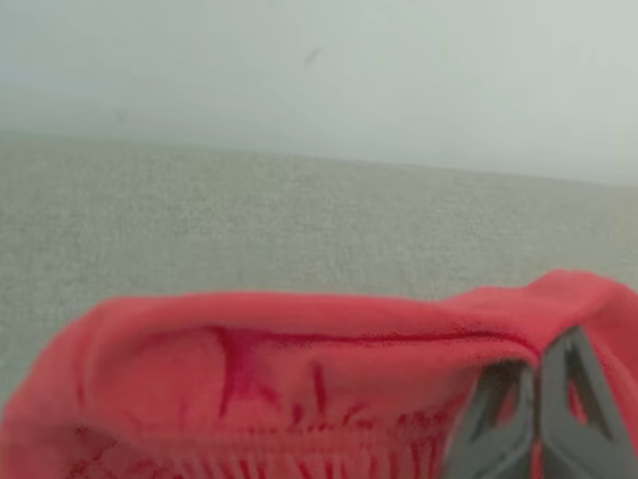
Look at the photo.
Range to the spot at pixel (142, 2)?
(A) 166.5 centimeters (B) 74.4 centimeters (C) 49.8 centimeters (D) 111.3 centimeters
(C) 49.8 centimeters
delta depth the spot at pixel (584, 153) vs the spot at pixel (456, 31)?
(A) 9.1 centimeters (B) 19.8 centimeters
(A) 9.1 centimeters
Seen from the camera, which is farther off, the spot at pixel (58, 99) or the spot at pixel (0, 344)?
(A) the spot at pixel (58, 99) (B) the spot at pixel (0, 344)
(A) the spot at pixel (58, 99)
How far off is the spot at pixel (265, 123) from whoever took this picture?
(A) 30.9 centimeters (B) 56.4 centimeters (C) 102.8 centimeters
(B) 56.4 centimeters
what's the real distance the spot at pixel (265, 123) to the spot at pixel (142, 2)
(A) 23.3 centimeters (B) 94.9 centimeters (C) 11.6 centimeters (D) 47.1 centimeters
(C) 11.6 centimeters
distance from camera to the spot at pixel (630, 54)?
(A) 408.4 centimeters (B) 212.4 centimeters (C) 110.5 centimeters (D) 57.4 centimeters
(D) 57.4 centimeters
